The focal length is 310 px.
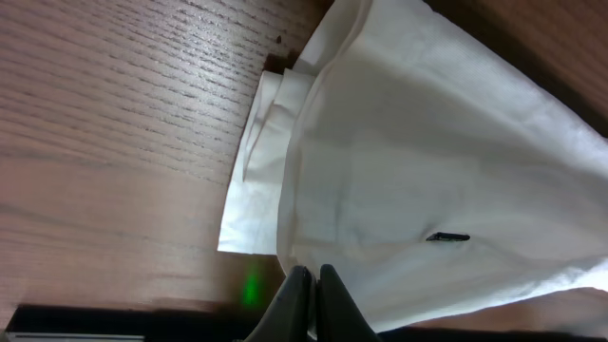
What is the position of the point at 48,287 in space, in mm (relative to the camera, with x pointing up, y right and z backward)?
(-91, -204, -241)

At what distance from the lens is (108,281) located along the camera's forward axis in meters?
0.244

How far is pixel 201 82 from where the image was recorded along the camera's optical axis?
0.129 metres

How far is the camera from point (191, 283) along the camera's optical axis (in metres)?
0.258

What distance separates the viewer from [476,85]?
13.4 cm

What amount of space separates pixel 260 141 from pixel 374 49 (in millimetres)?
62

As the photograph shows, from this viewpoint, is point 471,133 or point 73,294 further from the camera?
point 73,294

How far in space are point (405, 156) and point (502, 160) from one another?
58mm

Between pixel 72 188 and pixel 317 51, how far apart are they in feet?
0.495

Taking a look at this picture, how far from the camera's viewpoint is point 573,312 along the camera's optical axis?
420 mm

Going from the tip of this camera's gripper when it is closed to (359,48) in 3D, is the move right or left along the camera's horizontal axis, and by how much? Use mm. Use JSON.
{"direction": "right", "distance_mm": 21}

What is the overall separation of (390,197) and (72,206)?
0.601 feet

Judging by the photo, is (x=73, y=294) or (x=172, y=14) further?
(x=73, y=294)

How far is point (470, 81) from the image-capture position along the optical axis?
0.430 feet

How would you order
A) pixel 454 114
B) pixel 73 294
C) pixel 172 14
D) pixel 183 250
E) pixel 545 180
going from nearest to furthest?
pixel 172 14
pixel 454 114
pixel 545 180
pixel 183 250
pixel 73 294

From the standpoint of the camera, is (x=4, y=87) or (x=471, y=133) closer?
(x=4, y=87)

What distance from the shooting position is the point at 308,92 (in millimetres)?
131

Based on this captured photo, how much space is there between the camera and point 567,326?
0.470 meters

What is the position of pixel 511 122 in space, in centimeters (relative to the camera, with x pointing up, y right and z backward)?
(2.5, 10.1, -15.1)

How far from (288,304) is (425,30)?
0.343 ft

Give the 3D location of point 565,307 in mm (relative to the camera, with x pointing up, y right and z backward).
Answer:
(-178, 342, -403)

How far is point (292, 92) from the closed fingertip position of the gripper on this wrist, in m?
0.076

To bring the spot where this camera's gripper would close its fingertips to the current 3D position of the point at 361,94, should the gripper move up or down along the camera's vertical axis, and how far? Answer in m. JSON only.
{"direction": "up", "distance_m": 0.067}

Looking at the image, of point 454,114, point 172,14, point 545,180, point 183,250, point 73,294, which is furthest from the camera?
point 73,294

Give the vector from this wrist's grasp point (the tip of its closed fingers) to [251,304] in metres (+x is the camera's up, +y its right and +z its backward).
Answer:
(-0.095, -0.053, -0.205)

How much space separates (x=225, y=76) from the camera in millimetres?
128

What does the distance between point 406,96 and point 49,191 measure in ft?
0.629
